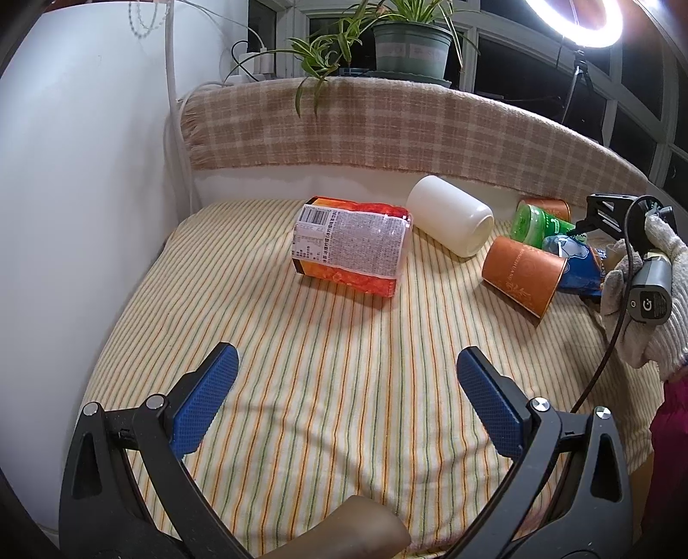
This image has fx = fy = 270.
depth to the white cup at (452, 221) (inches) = 10.8
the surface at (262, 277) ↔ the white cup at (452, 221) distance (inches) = 8.5
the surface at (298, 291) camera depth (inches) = 10.0
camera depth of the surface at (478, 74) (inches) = 29.8
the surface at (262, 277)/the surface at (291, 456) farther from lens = surface at (262, 277)
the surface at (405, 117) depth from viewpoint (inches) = 12.0
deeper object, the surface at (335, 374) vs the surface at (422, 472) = surface at (335, 374)
